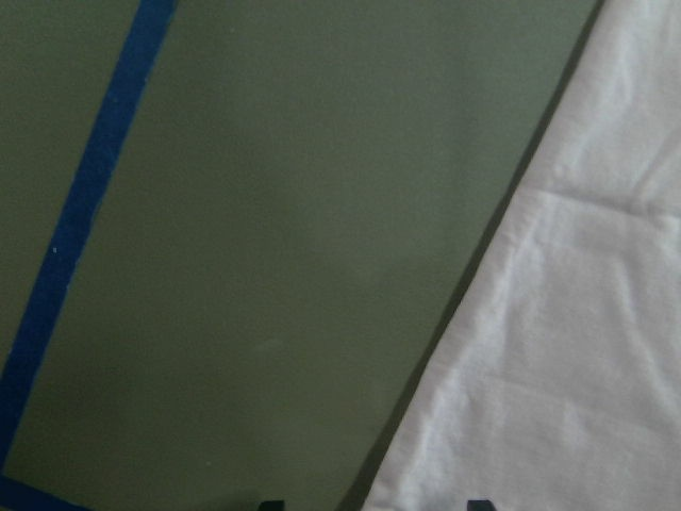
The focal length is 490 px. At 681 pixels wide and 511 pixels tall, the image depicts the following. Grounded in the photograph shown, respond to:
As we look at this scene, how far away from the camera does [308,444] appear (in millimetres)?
157

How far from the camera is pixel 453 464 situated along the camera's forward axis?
6.22 inches

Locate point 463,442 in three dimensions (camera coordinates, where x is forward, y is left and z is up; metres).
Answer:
(0.157, -0.039, -0.058)

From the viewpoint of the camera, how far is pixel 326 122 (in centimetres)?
14.7

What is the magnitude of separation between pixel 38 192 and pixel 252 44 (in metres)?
0.078

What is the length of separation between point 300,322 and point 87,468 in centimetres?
8.3

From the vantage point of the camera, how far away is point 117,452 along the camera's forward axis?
0.157 metres

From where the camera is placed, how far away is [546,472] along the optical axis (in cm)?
15.9

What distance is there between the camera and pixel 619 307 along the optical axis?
0.153 metres

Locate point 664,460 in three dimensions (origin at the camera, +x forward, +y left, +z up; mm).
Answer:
(159, -104, -65)

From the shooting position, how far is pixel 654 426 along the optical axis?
0.516ft

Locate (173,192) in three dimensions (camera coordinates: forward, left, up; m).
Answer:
(0.149, 0.050, 0.020)

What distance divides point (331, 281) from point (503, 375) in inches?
2.42

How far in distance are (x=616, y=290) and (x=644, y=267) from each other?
0.011 meters

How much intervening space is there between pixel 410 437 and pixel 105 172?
0.124m

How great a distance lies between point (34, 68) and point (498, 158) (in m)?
0.140

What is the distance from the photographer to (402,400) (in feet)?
0.512

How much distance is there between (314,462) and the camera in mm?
158
